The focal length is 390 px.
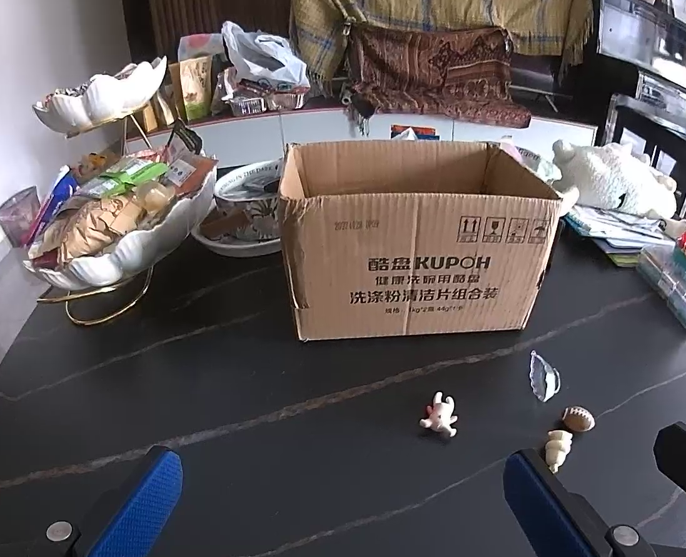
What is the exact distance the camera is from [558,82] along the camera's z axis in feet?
4.638

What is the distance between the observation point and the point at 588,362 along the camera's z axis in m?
0.336

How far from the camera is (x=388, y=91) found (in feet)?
4.813

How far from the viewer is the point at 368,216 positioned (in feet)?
0.949

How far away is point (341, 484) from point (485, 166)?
35.8cm

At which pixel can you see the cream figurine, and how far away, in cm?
[558, 447], 24.9 cm

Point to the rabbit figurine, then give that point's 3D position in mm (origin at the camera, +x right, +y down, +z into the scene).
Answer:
[441, 416], at (78, 107, 284)

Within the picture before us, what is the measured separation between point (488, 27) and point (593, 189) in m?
1.213

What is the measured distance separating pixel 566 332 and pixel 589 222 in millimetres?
242

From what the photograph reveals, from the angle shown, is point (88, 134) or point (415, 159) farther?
point (88, 134)

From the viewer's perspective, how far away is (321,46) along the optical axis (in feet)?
4.472

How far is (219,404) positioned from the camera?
1.049ft

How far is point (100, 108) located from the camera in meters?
0.377

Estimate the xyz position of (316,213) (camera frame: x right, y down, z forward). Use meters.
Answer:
(-0.020, -0.049, 0.286)

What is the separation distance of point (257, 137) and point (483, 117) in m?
0.864

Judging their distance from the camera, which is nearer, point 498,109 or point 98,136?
point 498,109

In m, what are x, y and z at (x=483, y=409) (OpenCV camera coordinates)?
(0.123, 0.110, 0.304)

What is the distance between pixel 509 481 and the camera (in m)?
0.097

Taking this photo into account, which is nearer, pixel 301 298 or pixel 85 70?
pixel 301 298
